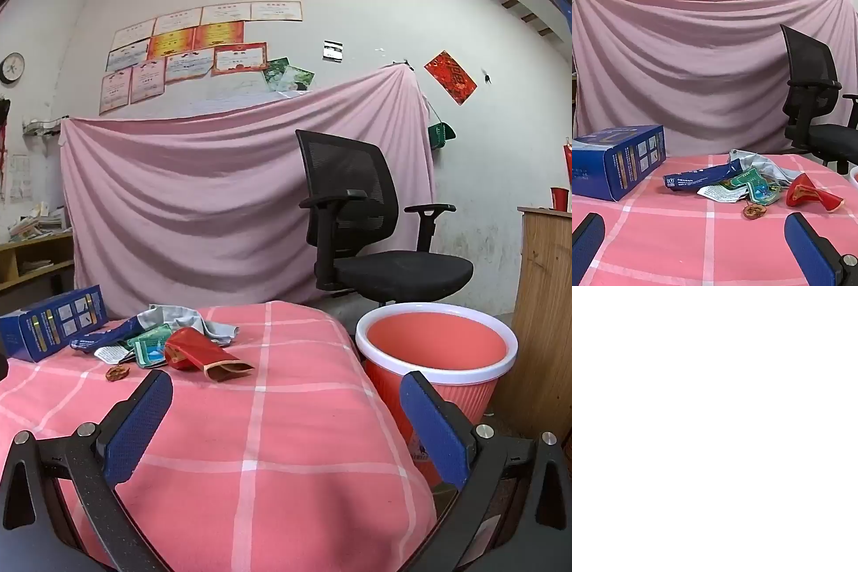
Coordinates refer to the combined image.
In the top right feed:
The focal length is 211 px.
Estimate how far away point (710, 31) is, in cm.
100.3
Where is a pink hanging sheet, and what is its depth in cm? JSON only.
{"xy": [708, 70], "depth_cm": 105.5}
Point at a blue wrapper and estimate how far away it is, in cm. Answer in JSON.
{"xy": [702, 176], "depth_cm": 30.6}
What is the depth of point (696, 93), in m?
1.107
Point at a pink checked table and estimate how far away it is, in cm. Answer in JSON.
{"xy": [657, 266], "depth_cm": 17.0}
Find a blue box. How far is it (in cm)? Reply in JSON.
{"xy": [610, 159], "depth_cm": 25.3}
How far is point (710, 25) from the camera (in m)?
0.984
